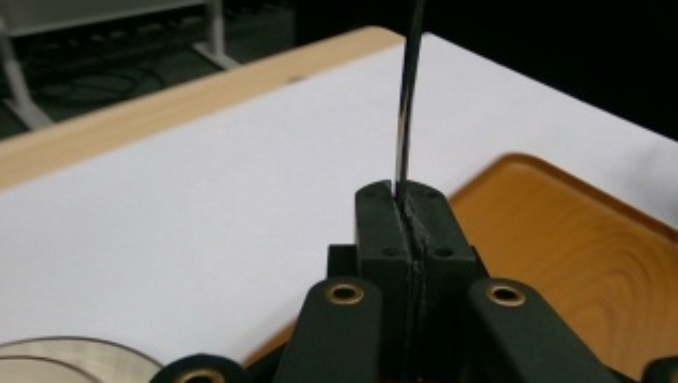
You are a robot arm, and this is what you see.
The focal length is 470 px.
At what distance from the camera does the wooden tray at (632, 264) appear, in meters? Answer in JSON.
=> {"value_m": 0.377}
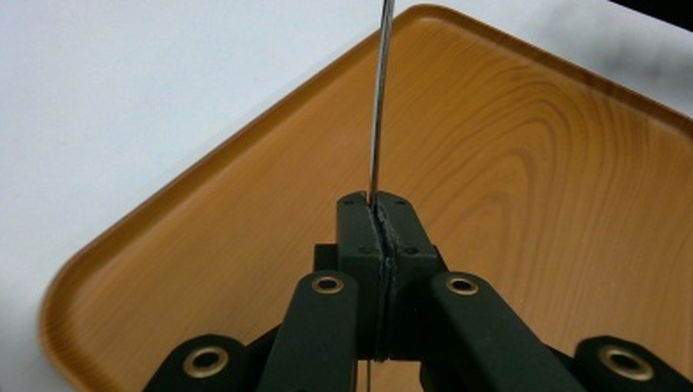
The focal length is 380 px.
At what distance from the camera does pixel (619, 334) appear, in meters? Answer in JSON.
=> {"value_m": 0.193}
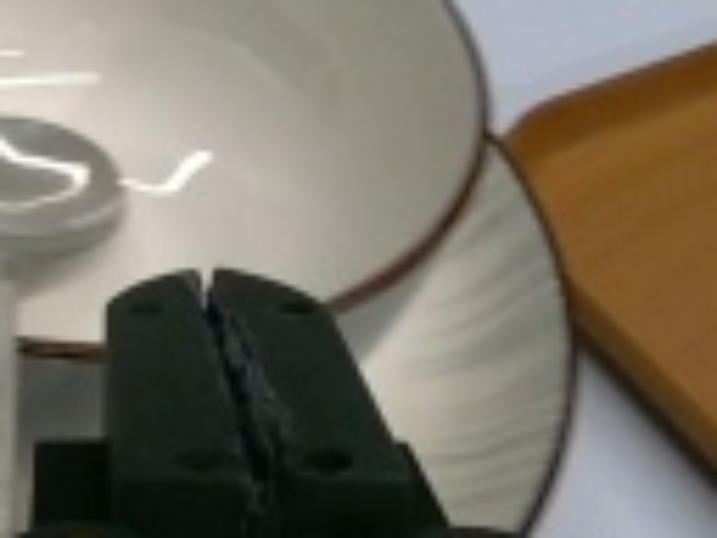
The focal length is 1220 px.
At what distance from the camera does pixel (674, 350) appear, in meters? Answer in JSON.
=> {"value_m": 0.253}
